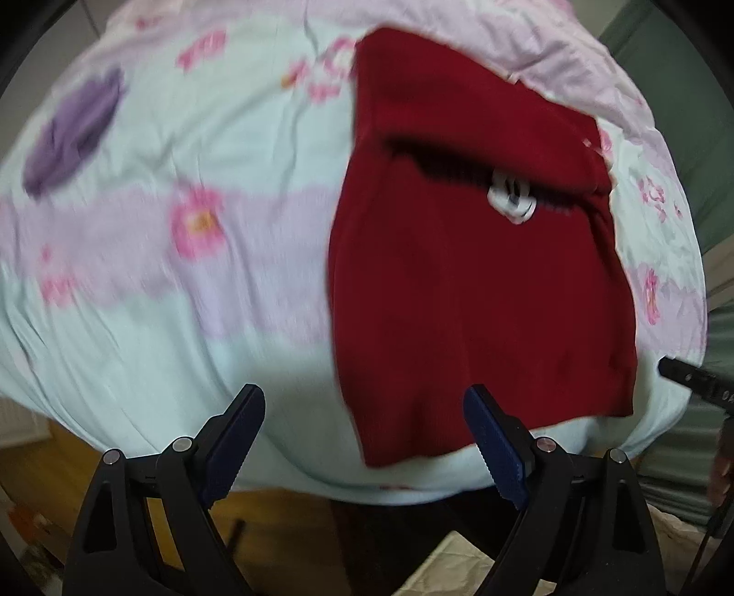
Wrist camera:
(1) how far away is the point at x=343, y=351 from the point at x=340, y=443
Use cm.
Solution: about 6.4 cm
(2) How far is the point at x=202, y=169 away from the point at x=495, y=148 in cm?
Solution: about 25.3 cm
(3) What's the camera depth reading for the point at x=191, y=291 in cm?
Solution: about 18.5 cm
(4) I want to know how far the point at x=221, y=297 is from the point at x=258, y=375. Use cm.
Solution: about 6.4 cm
(5) Camera distance of the point at x=340, y=443 in cm?
Solution: about 17.5 cm
(6) Along the viewing direction, how far away is the point at x=343, y=351 in cm?
Solution: about 17.9 cm
(7) Along the viewing direction, how far away is the point at x=202, y=169 in cm?
Solution: about 19.8 cm
(8) What's the depth to the point at x=221, y=297 in cm?
Solution: about 18.8 cm
